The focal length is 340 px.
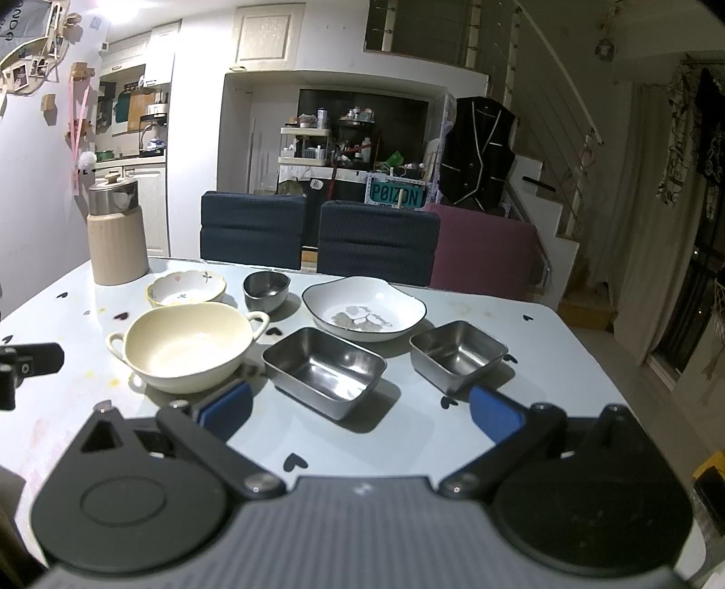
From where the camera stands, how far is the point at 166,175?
1913 millimetres

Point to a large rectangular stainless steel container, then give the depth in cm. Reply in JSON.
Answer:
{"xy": [324, 365], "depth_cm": 44.7}

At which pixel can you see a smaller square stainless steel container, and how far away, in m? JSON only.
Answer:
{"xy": [458, 354], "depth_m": 0.504}

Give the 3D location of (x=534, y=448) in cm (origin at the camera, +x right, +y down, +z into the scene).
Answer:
(3.9, 3.2, 6.5)

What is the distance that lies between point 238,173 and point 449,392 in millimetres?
2361

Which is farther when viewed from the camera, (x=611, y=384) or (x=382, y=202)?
(x=382, y=202)

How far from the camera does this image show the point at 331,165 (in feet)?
6.682

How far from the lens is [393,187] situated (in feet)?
6.597

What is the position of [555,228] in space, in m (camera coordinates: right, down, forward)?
(1.353, -0.573, 2.040)

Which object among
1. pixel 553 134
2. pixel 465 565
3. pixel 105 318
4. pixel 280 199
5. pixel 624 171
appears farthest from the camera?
pixel 624 171

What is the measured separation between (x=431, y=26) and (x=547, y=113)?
3.061ft

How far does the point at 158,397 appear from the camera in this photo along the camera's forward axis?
34.4 centimetres

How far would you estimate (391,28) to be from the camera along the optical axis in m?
1.471

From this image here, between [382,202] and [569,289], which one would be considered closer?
[382,202]

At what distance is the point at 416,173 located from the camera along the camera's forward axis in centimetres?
203.4

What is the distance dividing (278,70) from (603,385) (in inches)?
85.19

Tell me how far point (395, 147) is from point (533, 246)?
117.8 centimetres

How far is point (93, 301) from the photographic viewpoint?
1.622 feet

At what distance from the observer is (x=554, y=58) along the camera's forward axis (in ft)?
4.751
